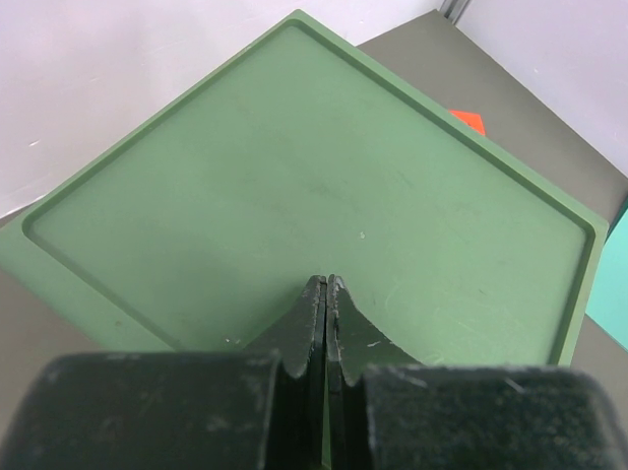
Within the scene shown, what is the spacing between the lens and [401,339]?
0.498ft

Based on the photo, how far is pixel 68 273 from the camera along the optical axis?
0.134m

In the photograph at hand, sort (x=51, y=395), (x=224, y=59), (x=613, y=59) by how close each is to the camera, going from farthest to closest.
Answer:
(x=613, y=59) → (x=224, y=59) → (x=51, y=395)

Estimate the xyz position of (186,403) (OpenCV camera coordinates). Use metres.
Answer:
(-0.010, 0.014, 0.032)

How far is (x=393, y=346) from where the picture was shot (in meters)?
0.088

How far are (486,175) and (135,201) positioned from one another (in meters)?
0.159

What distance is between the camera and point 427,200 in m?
0.180

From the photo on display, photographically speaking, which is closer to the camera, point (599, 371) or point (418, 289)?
point (418, 289)

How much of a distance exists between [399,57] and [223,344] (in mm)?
519

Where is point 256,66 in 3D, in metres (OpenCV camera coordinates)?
(-0.027, -0.080, 0.189)

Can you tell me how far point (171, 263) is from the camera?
5.69 inches

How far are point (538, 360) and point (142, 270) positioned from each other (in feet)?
0.523

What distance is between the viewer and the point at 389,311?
155mm

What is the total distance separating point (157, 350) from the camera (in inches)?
5.10

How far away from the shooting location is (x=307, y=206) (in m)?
0.165

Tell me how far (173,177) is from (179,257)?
0.110 feet

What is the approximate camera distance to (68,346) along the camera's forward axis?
30.6 cm

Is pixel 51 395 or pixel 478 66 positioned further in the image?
pixel 478 66

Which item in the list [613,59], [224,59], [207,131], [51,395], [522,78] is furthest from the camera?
[522,78]

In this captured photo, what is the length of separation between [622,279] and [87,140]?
600 mm

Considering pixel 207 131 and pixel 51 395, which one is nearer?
pixel 51 395

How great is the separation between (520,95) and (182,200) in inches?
23.54

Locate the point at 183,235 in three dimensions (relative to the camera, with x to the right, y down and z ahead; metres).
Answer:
(-0.049, 0.000, 0.150)
